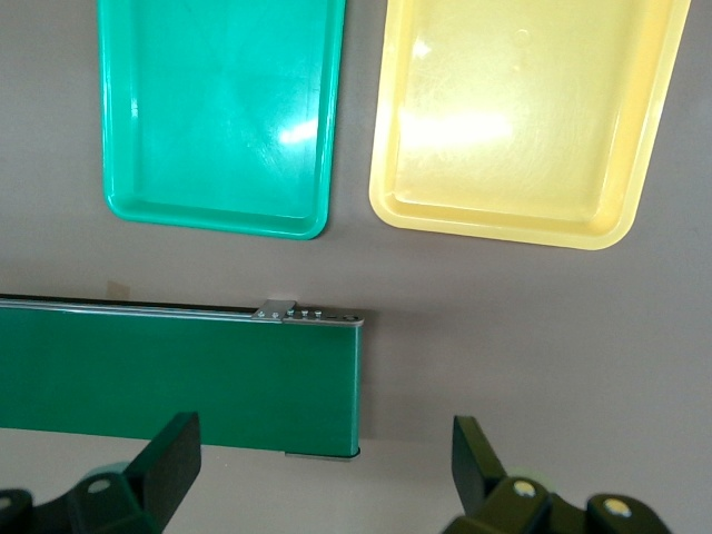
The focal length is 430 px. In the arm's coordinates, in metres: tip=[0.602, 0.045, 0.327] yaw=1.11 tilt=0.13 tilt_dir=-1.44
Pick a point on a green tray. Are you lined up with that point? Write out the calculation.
Green tray: pixel (218, 88)
Spot straight below the gripper: (378, 266)
Offset right in the image ≈ -0.171 m
Offset up in the image ≈ 0.195 m
Image right, in the arm's axes = (cos(yaw), sin(yaw)) = (cos(1.11), sin(1.11)) = (0.445, 0.896)
Image up, in the arm's axes = (-sin(yaw), cos(yaw)) = (-0.896, 0.445)
Move = offset right × image right + offset up × image up = -0.171 × (0.445, 0.896) + 0.195 × (-0.896, 0.445) = (-0.251, -0.066) m
Target = tip + move = (0.602, 0.045) + (-0.251, -0.066) = (0.351, -0.021) m
Distance to move = √((-0.251)² + (-0.066)²) = 0.260 m
Lined up (within 0.02 m)? 0.260 ≥ 0.02, so no
